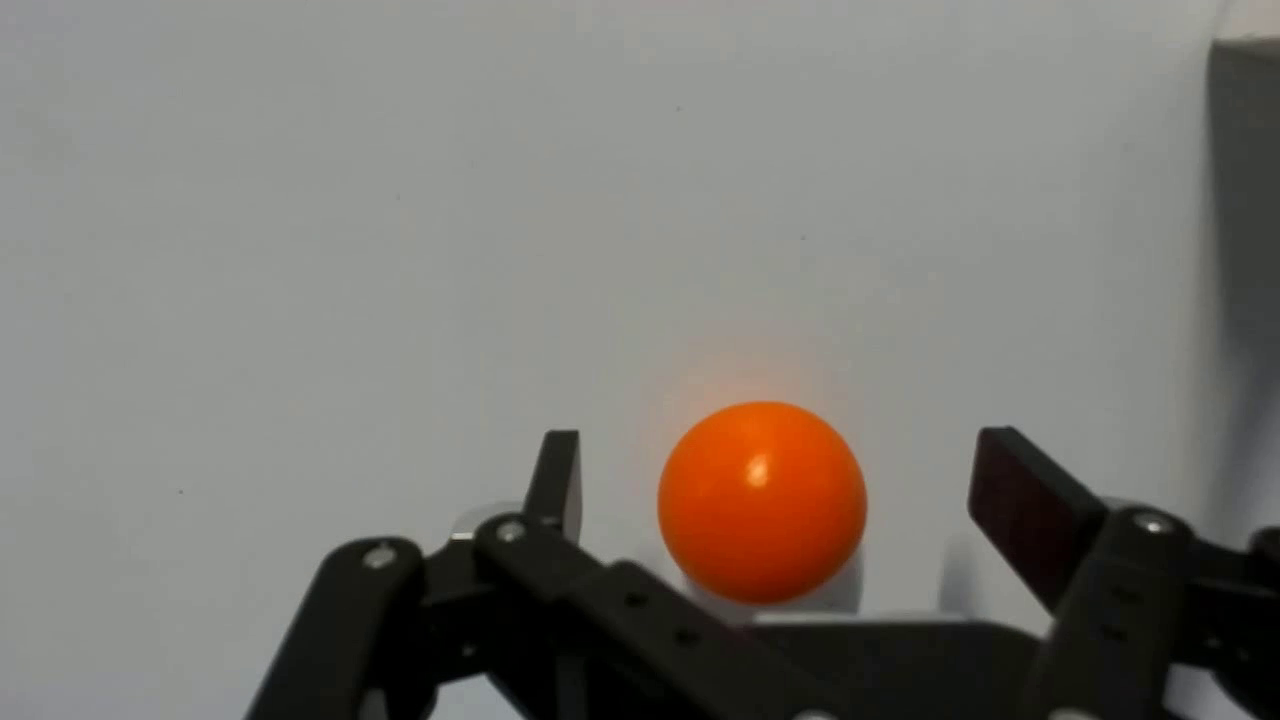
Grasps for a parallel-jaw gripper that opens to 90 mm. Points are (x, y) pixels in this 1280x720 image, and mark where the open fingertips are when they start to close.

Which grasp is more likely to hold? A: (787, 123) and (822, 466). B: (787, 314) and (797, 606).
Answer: B

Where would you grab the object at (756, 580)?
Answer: [[621, 489], [894, 456]]

